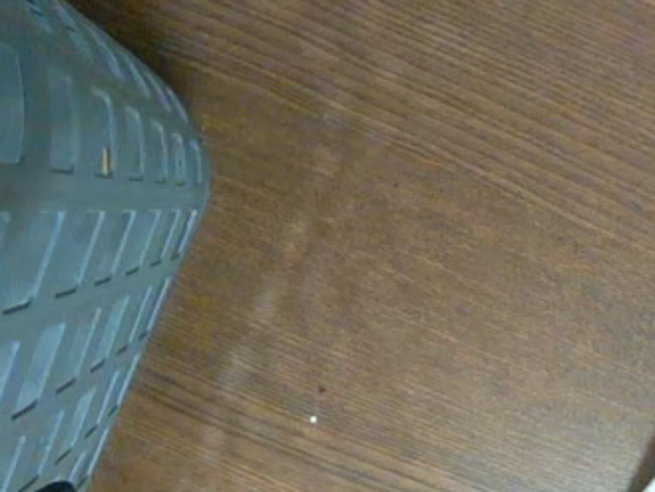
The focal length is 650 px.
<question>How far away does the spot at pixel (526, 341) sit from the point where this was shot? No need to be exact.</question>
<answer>around 30 centimetres</answer>
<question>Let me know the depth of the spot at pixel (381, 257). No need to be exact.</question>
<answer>around 31 centimetres</answer>
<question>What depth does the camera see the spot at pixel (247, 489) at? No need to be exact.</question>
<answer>around 33 centimetres</answer>
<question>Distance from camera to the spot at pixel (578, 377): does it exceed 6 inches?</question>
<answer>yes</answer>
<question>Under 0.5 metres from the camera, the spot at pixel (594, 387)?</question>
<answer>yes</answer>
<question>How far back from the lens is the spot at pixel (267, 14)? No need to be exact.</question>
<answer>around 32 centimetres</answer>
